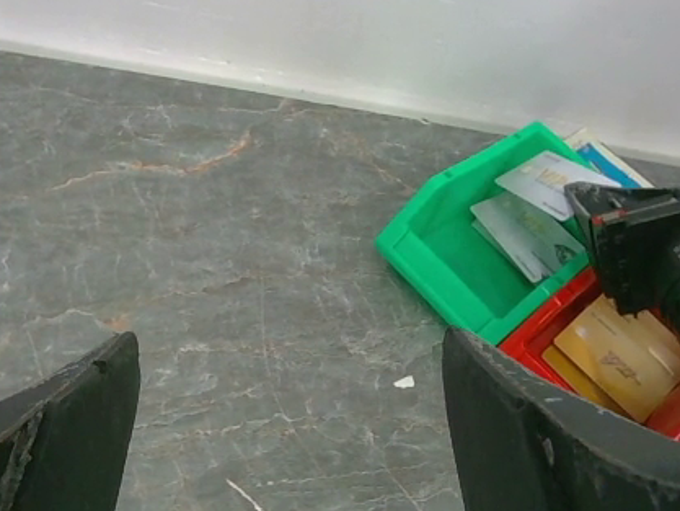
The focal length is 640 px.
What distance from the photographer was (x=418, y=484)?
16.76 inches

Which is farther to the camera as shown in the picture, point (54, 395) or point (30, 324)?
point (30, 324)

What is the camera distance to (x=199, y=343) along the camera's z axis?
444 millimetres

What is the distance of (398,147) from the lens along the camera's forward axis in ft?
2.020

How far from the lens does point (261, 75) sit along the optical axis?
0.626 m

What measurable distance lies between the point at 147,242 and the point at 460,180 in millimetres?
247

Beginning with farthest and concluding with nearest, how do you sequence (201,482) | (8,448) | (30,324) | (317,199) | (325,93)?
1. (325,93)
2. (317,199)
3. (30,324)
4. (201,482)
5. (8,448)

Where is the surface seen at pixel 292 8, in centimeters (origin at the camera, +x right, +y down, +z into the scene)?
(-4.4, -22.4, 58.2)

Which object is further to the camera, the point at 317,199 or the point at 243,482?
the point at 317,199

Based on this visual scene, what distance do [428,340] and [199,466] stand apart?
0.197 metres

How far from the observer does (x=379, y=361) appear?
47.3 cm

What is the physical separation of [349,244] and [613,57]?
335 mm

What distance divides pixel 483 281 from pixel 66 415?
467mm

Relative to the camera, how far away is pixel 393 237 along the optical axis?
1.625 ft

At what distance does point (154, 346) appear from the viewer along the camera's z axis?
17.07 inches

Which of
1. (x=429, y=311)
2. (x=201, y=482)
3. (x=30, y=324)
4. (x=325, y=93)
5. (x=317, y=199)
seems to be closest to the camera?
(x=201, y=482)

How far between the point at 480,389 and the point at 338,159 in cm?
47.8

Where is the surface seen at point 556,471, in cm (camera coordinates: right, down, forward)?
(2.9, 2.9, 8.7)

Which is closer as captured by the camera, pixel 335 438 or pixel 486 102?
pixel 335 438

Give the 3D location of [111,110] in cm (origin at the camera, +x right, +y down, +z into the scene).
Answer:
(-20.2, -12.8, 55.4)

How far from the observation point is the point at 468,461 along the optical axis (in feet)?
0.423

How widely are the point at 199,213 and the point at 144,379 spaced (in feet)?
0.494

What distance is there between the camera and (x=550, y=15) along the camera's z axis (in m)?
0.602
